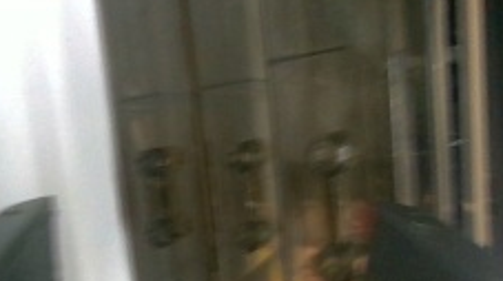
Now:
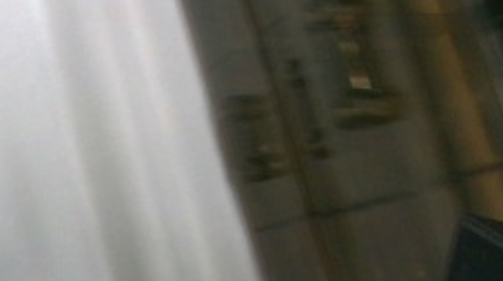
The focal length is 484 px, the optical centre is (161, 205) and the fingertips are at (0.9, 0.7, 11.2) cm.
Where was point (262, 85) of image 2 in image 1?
[185, 145]
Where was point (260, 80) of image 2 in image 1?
[183, 139]
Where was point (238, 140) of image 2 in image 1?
[148, 198]
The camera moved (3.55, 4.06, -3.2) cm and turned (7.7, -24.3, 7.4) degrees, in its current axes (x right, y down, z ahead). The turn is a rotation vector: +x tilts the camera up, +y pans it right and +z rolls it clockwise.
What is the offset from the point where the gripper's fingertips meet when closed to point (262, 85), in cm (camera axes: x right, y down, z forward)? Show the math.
In image 1: (185, 145)
Lens distortion: small
With the camera's turn undone = (185, 145) rotated by (-7.7, 24.3, -7.4) degrees = (403, 191)
Shift in x = 403 - 262 = 141 px
Pixels from centre = 403 - 161 = 242 px
Depth = (focal length × move right - pixels from centre × move ahead) / shift = (484 × 3.55 - 242 × (-3.2)) / 141 = (1718.2 - (-774.4)) / 141 = 2492.6 / 141 = 17.7 cm
Right of the camera = (x - centre x) × depth / focal length = (262 - 161) × 17.7 / 484 = 3.7 cm
Down from the camera = (y - centre y) × depth / focal length = (85 - 205) × 17.7 / 484 = -4.4 cm
From the fingertips = (right, down, depth) - fingertips = (3.7, -4.4, 17.7) - (0.9, 0.7, 11.2) = (2.8, -5.1, 6.5) cm
Between the fingers? no
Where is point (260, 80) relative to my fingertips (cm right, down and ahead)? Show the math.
In image 1: (183, 139)
Lens distortion: small
With the camera's turn undone = (183, 139) rotated by (-7.7, 24.3, -7.4) degrees = (399, 185)
Shift in x = 399 - 260 = 139 px
Pixels from centre = 399 - 161 = 238 px
Depth = (focal length × move right - pixels from centre × move ahead) / shift = (484 × 3.55 - 238 × (-3.2)) / 139 = (1718.2 - (-761.6)) / 139 = 2479.8 / 139 = 17.8 cm
Right of the camera = (x - centre x) × depth / focal length = (260 - 161) × 17.8 / 484 = 3.6 cm
Down from the camera = (y - centre y) × depth / focal length = (80 - 205) × 17.8 / 484 = -4.6 cm
From the fingertips = (right, down, depth) - fingertips = (3.6, -4.6, 17.8) - (0.9, 0.7, 11.2) = (2.7, -5.3, 6.6) cm
Between the fingers? no
